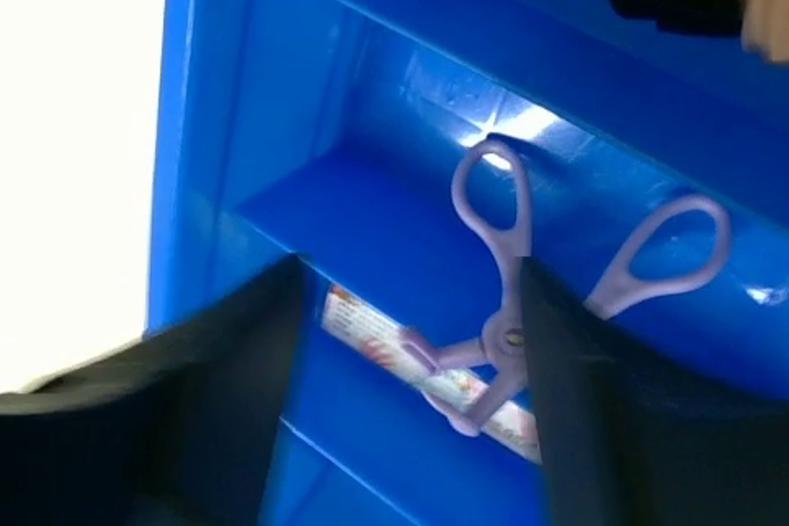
the blue bin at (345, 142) left-right offset relative to the gripper (inches; positive means right)	-1.1
the blue bin along-axis offset from the gripper tips (inches)	3.6
